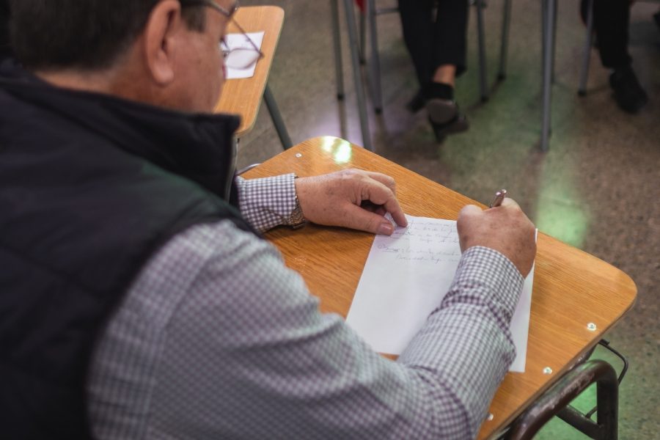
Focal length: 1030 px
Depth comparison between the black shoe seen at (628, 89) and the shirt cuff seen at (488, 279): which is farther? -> The black shoe.
